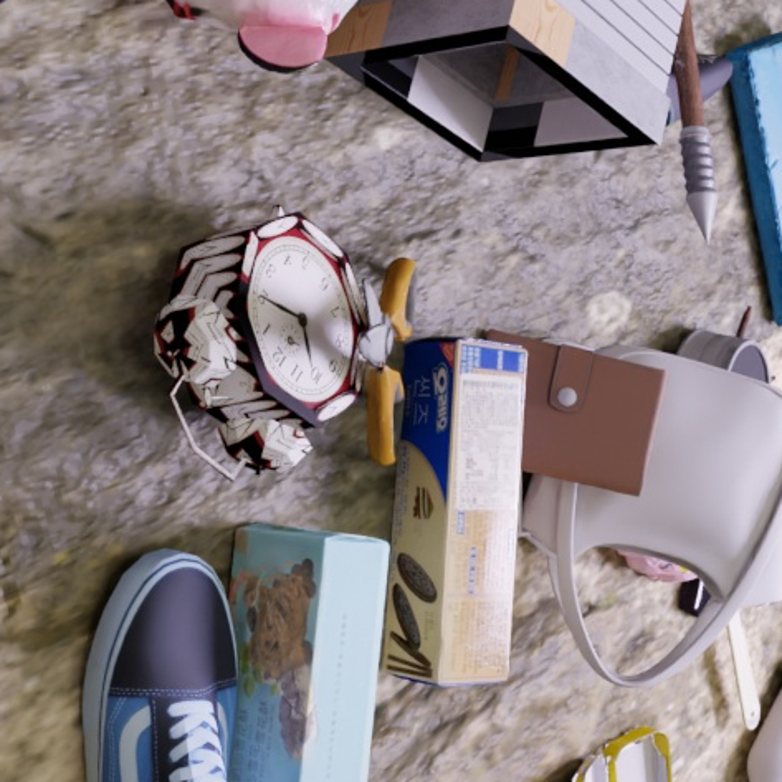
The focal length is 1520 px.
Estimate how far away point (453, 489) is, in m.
0.892
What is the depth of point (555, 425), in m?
0.968
